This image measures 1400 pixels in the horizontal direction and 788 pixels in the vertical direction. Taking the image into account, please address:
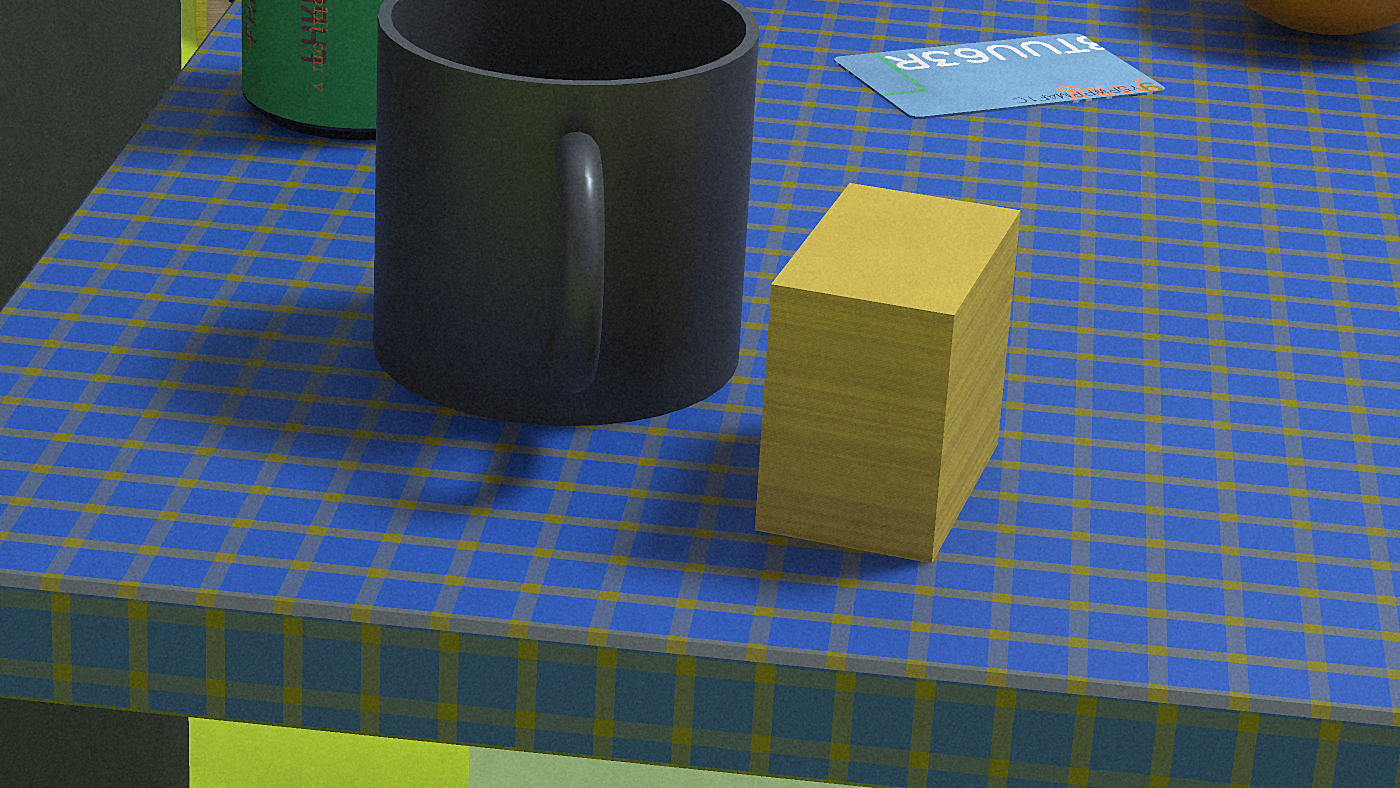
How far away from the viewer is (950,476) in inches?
29.34

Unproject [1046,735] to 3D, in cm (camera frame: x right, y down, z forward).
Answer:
(7.1, 7.0, 70.2)

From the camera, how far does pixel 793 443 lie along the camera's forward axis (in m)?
0.740

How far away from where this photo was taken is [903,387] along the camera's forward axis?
2.386 ft

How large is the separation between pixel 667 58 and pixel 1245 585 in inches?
7.93

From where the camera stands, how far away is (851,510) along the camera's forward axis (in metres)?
0.742

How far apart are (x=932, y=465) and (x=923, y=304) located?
0.036 m

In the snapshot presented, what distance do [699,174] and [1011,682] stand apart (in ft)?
0.495

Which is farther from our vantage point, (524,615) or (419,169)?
(419,169)

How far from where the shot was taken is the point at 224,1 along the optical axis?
10.207 feet

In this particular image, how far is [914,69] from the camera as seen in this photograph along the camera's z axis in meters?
1.031

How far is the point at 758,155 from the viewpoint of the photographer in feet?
3.151

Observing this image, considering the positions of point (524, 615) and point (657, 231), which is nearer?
point (524, 615)

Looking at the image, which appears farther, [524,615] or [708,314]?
[708,314]

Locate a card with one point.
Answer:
[997,75]

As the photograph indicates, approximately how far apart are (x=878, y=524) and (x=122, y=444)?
0.172 meters

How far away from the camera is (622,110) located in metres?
0.764

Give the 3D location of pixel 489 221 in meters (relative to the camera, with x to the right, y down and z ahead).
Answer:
(-0.047, -0.039, 0.776)

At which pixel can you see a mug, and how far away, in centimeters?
(562, 203), 74.3 centimeters
